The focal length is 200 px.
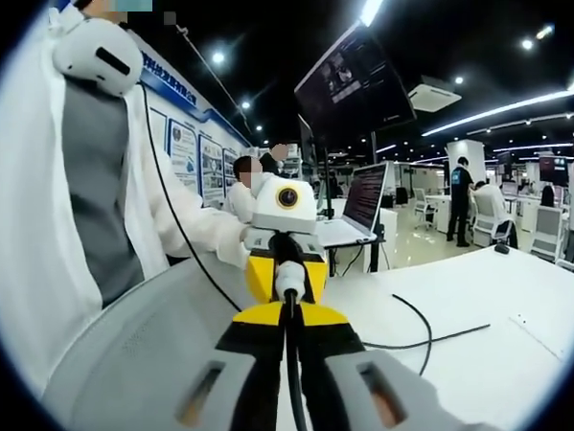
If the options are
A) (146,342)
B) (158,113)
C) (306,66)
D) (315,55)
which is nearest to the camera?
(146,342)

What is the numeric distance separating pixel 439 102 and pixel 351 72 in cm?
321.1

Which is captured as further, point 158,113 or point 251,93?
point 251,93

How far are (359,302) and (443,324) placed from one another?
0.245 metres

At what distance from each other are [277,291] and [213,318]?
0.198 metres

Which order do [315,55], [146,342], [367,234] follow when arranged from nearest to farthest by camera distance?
[146,342]
[367,234]
[315,55]

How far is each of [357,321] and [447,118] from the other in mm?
4991

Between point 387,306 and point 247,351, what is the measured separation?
0.513m

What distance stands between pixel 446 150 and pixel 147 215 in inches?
260.35

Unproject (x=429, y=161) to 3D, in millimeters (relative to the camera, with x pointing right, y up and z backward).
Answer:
(4040, 1539, -4544)

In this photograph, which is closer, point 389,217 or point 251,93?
point 389,217

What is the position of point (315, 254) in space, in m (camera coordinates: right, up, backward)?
(0.028, -0.038, -0.196)

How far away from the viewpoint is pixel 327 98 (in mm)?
706

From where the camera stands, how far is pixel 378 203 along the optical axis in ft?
1.879

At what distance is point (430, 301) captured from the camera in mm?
417

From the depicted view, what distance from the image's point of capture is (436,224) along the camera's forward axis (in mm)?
3411

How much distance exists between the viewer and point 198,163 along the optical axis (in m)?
2.498

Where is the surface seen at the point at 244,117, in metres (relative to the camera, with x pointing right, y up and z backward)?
(-0.909, 2.081, -3.872)

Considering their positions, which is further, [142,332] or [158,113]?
[158,113]

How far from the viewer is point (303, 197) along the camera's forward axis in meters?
0.241

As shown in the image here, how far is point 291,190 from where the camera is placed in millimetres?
238

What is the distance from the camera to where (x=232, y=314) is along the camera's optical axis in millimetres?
305

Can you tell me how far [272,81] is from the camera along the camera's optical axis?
2.777m
